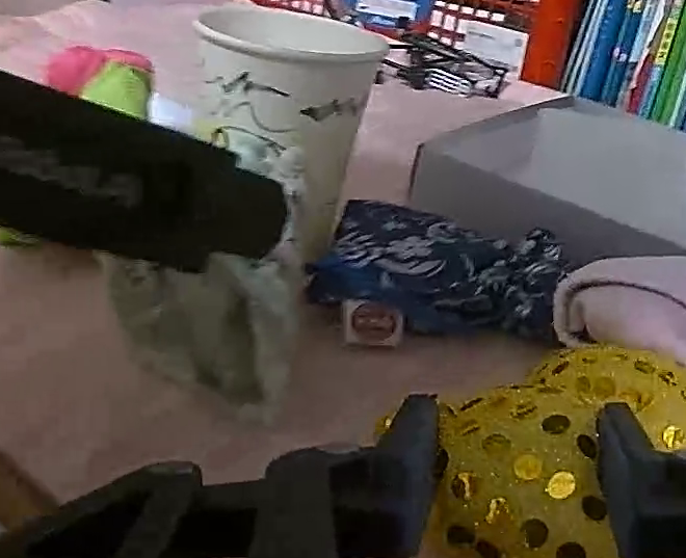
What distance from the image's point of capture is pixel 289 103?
0.265 meters

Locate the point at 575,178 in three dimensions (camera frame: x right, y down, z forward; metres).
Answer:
(0.116, -0.051, 0.375)

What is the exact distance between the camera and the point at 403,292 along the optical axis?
260mm

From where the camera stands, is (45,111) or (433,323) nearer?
(45,111)

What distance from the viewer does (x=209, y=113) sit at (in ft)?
0.920

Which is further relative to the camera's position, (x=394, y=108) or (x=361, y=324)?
(x=394, y=108)

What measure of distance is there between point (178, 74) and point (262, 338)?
1.229 feet

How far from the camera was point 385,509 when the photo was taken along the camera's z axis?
9.5 centimetres

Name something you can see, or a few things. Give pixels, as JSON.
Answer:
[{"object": "gold sequin pouch", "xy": [588, 483]}]

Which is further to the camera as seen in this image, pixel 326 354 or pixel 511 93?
pixel 511 93

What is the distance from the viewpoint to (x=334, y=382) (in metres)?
0.245

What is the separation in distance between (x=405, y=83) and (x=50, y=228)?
538mm

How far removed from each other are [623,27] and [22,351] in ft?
1.861

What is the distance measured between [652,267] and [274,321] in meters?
0.133

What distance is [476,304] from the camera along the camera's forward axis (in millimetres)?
262

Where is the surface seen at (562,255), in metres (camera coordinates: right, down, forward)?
(0.083, -0.009, 0.286)

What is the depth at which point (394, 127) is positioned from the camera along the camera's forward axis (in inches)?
19.69

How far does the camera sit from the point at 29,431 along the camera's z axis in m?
0.205
